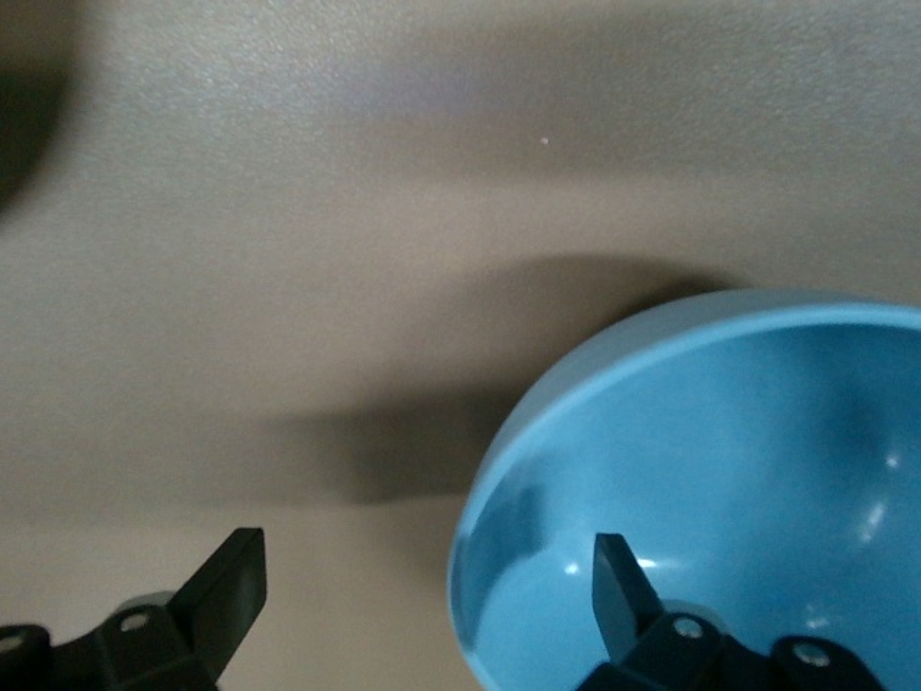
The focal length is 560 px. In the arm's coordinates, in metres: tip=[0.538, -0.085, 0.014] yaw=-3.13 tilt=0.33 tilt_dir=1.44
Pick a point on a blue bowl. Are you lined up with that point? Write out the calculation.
Blue bowl: pixel (718, 474)
Spot straight below the gripper: (437, 509)
Error right in the picture ~ 0.087 m
Error up in the picture ~ 0.019 m
Picture right, in the arm's axes = (cos(yaw), sin(yaw)) = (cos(-3.13), sin(-3.13)) = (-1.000, -0.012)
Picture up, in the arm's axes = (-sin(yaw), cos(yaw)) = (0.012, -1.000)
Move = error right * picture right + error up * picture up = 0.087 * (-1.000, -0.012) + 0.019 * (0.012, -1.000) = (-0.087, -0.020) m
New position = tip + move = (0.538, -0.085) + (-0.087, -0.020) = (0.451, -0.105) m
Distance to move = sqrt((-0.087)**2 + (-0.020)**2) = 0.089 m
Lined up (within 0.02 m)? 0.089 >= 0.02, so no
